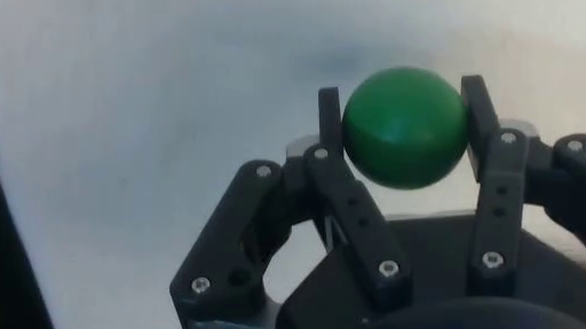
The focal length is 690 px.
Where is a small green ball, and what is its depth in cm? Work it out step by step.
Pixel: (404, 125)
Opposite edges: (405, 67), (405, 189)
Size in pixels = 189 − 67 = 122 px
True size ≈ 3.5 cm
Depth = focal length × true size / size in pixels = 690 × 3.5 / 122 = 19.8 cm
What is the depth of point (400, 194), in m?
0.350
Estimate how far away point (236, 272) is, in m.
0.154
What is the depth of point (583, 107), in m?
0.303
